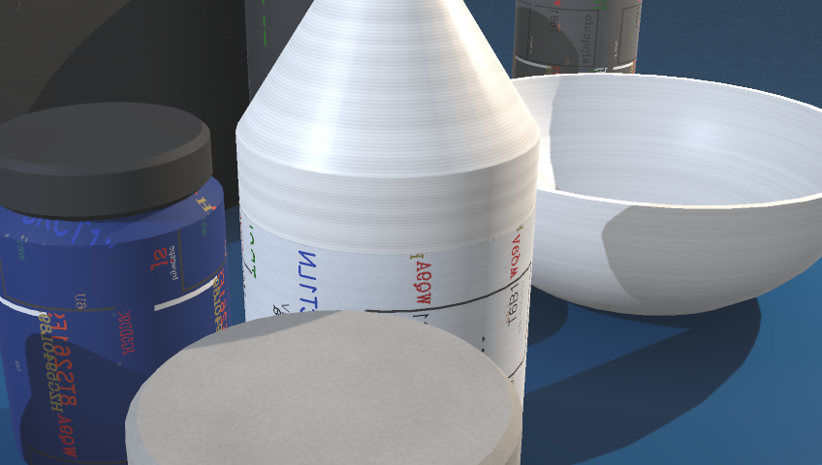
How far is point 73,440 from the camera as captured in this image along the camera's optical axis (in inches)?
11.35

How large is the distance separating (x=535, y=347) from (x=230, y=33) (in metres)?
0.207

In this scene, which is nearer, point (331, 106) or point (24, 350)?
point (331, 106)

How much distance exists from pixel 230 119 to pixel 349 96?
0.290 meters

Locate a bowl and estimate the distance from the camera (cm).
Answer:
(675,166), 49.0 cm

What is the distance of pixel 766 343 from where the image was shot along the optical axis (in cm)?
38.7

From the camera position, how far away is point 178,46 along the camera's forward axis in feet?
1.482

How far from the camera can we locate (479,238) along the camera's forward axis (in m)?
0.218

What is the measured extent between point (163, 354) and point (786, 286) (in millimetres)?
268

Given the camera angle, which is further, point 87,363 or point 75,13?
point 75,13

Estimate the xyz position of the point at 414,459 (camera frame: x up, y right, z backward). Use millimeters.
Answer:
(-34, 1, -156)

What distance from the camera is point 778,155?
0.460 m

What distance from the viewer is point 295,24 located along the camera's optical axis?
0.423 metres

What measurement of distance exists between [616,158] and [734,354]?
0.143 metres

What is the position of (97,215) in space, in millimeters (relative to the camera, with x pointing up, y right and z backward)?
(4, -80, -265)

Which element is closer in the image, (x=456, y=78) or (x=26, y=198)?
(x=456, y=78)

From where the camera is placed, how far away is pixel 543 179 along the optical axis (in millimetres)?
486

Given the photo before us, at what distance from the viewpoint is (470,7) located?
4227 mm
